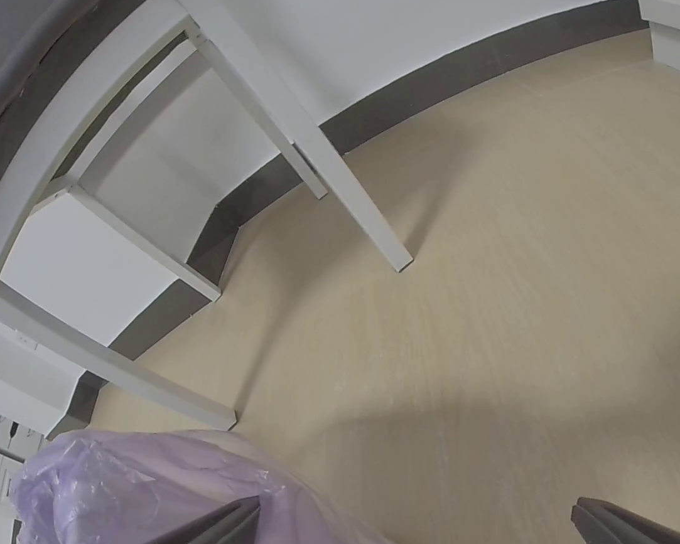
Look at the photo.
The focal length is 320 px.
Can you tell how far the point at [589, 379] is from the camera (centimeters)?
19.7 cm
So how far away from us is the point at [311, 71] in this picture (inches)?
27.8 in
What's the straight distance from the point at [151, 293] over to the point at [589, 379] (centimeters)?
85.0 cm
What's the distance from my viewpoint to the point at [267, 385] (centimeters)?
44.4 cm
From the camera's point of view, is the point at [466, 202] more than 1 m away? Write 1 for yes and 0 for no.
0
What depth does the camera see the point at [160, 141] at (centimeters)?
80.3 cm
